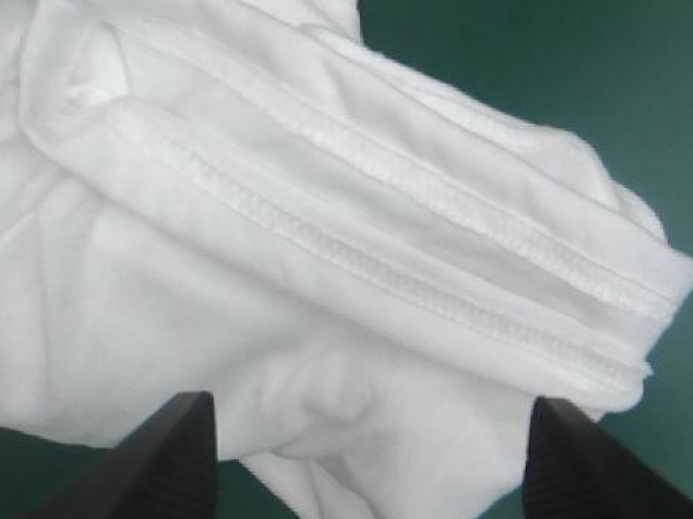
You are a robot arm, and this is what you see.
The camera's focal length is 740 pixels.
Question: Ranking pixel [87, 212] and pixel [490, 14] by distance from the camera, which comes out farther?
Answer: pixel [490, 14]

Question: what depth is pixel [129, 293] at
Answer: 17.7 centimeters

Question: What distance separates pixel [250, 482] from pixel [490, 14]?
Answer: 17.1 centimeters

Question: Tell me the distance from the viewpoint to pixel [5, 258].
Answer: 17.5 centimeters

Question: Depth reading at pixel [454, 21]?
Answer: 23.9 centimeters

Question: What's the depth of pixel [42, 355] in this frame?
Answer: 17.7 centimeters

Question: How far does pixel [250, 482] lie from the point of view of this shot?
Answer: 24.4 centimeters

